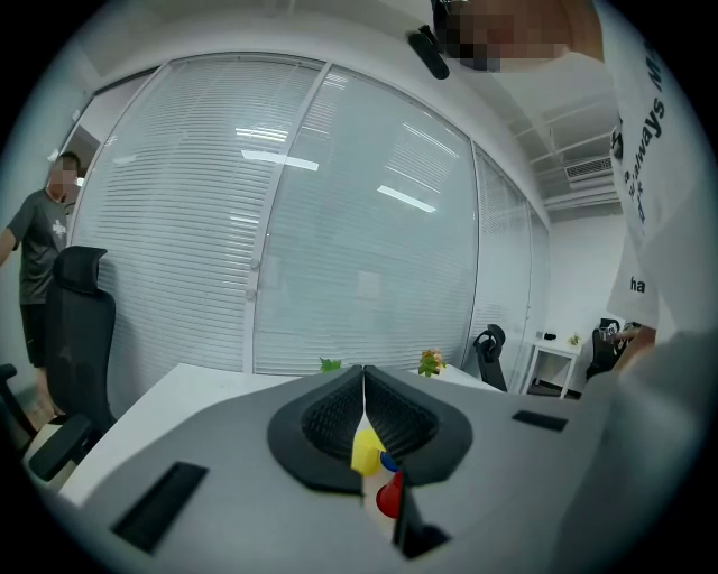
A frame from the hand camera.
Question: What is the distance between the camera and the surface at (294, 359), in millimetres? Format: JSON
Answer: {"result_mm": 556}

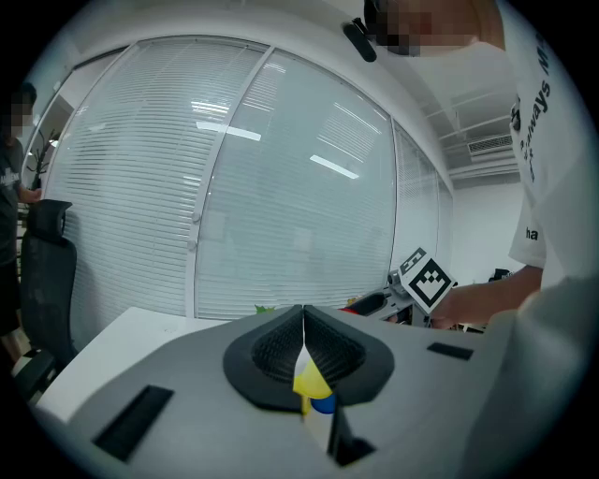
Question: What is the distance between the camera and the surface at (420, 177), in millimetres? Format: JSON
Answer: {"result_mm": 1063}

